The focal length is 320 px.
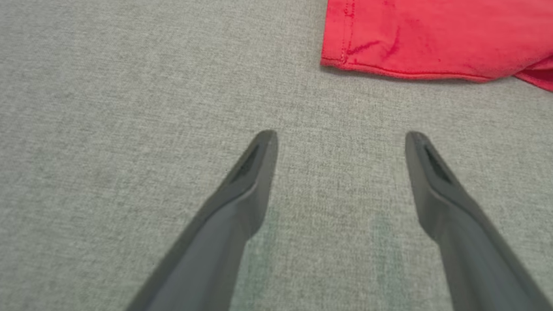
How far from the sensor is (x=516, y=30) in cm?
17.6

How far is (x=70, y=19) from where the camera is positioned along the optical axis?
0.21 metres

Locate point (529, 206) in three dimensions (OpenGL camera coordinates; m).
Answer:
(0.122, -0.026, -0.136)

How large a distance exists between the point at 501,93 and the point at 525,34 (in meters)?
0.04

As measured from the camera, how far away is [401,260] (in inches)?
4.99

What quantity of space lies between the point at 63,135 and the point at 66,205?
35mm

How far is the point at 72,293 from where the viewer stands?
12.3 centimetres

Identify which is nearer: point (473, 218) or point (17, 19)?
point (473, 218)

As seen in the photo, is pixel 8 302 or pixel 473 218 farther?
pixel 8 302

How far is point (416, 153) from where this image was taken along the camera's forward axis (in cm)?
8.9

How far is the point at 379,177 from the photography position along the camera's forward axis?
0.14 meters

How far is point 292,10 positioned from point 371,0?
0.06 metres

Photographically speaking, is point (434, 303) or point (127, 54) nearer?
point (434, 303)

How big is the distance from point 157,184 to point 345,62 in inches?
4.42

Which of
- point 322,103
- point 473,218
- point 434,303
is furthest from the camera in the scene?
point 322,103

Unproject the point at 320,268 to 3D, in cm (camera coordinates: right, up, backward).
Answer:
(1.8, -4.3, -12.6)

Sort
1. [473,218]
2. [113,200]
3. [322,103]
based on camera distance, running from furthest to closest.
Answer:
[322,103]
[113,200]
[473,218]

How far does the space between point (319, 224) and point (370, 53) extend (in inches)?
4.06

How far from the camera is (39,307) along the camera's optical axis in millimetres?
121

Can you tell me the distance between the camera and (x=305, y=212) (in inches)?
5.39

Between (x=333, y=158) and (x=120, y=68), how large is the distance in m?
0.12

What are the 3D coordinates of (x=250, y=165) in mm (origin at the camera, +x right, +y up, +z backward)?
(-7, -2, -91)

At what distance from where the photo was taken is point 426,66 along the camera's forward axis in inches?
6.77
